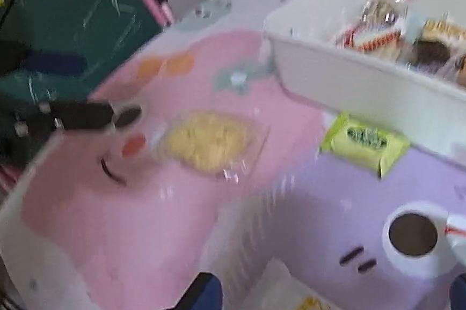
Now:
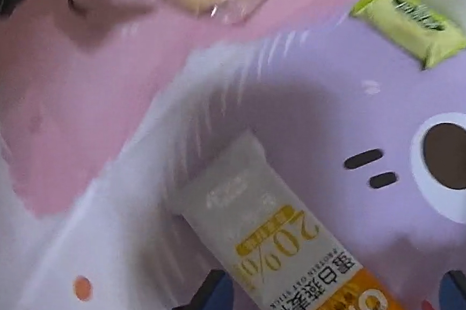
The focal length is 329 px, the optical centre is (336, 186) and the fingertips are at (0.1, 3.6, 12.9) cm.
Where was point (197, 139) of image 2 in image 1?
[242, 269]
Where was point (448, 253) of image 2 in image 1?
[424, 300]
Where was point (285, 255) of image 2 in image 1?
out of view
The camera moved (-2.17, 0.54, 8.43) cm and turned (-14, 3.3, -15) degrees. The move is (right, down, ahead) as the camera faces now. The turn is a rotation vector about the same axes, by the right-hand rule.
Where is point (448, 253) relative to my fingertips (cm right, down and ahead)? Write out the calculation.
Same point in image 1: (424, 300)
Lens distortion: noticeable, but triangulation still works here
Without the rotation = (424, 300) rotated by (14, -3.3, 15) degrees = (380, 230)
Parallax in x = 380 - 448 = -68 px
Pixels from centre = 380 - 336 = 44 px
Depth = (focal length × move right - pixels from centre × move ahead) / parallax = (329 × (-2.17) - 44 × 8.43) / (-68) = (-713.93 - 370.92) / (-68) = -1084.85 / (-68) = 16.0 cm
Right of the camera ≈ 5.7 cm
Down from the camera ≈ 3.4 cm
Offset = (right, down, depth) - fingertips = (5.7, 3.4, 16.0) - (0.1, 3.6, 12.9) = (5.6, -0.2, 3.1) cm
Between the fingers? no
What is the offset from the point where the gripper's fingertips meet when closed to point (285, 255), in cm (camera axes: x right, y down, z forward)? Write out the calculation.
Same point in image 1: out of view, so can't triangulate
Estimated depth ≈ 13.1 cm
Right of the camera = (x - centre x) × depth / focal length = (285 - 336) × 13.1 / 329 = -2.0 cm
Down from the camera = (y - centre y) × depth / focal length = (255 - 186) × 13.1 / 329 = 2.7 cm
Offset = (right, down, depth) - fingertips = (-2.0, 2.7, 13.1) - (0.1, 3.6, 12.9) = (-2.1, -0.9, 0.2) cm
Between the fingers? maybe
